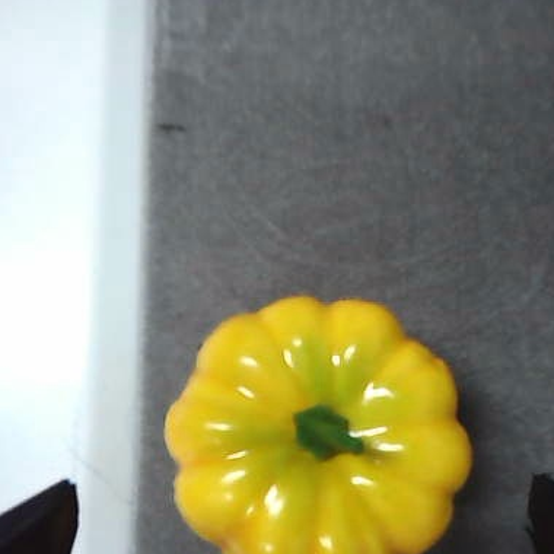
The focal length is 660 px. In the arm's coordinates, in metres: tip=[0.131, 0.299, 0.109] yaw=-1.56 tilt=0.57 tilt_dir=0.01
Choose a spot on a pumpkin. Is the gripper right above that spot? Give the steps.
Pumpkin: at (318, 449)
Where the gripper would land: (306, 495)
Error right in the image: about 0.003 m
Error up in the image: about 0.011 m
Image right, in the arm's axes = (cos(yaw), sin(yaw)) = (cos(-1.56), sin(-1.56)) = (0.011, -1.000)
Image up, in the arm's axes = (-sin(yaw), cos(yaw)) = (1.000, 0.011)
Move = error right * image right + error up * image up = 0.003 * (0.011, -1.000) + 0.011 * (1.000, 0.011) = (0.011, -0.003) m
Target = tip + move = (0.131, 0.299) + (0.011, -0.003) = (0.142, 0.296) m
Length of the move = sqrt(0.011^2 + (-0.003)^2) = 0.011 m
Lined up (within 0.02 m)? 0.011 < 0.02, so yes
